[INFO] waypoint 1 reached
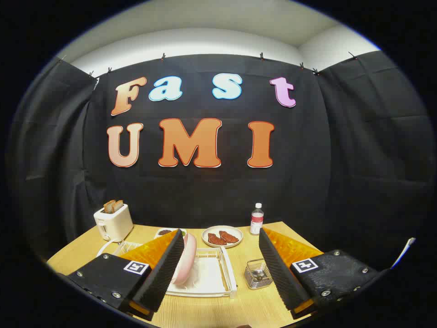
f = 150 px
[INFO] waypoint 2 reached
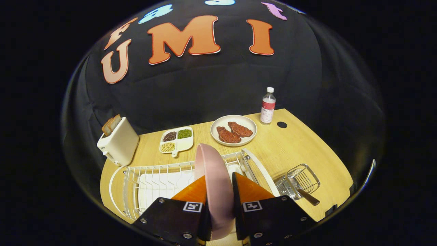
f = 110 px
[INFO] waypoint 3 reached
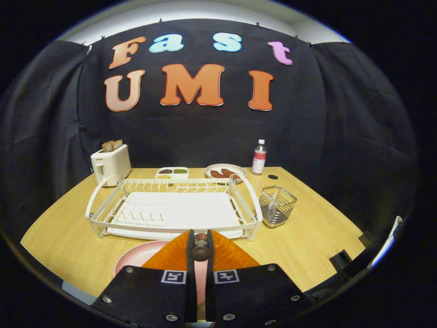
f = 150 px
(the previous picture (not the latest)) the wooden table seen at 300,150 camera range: 34.1 cm
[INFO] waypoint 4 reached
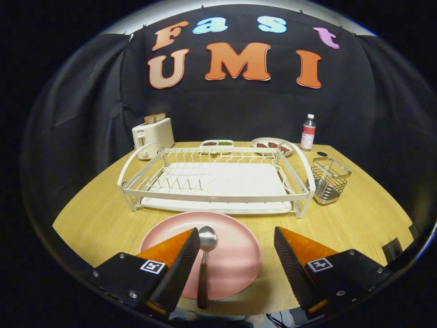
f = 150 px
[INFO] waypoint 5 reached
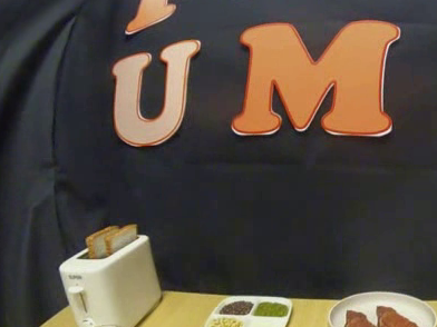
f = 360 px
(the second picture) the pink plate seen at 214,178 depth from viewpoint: 10.0 cm
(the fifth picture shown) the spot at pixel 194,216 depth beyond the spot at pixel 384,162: 18.9 cm
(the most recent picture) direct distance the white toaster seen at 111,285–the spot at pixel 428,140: 67.8 cm
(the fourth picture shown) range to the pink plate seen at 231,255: 19.3 cm
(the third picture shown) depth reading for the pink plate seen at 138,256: 21.6 cm
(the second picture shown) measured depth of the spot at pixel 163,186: 26.9 cm
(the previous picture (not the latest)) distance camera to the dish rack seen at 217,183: 40.7 cm
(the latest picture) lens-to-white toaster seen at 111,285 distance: 60.0 cm
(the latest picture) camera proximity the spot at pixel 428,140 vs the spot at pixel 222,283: the spot at pixel 428,140
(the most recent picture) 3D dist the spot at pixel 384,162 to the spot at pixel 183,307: 53.9 cm
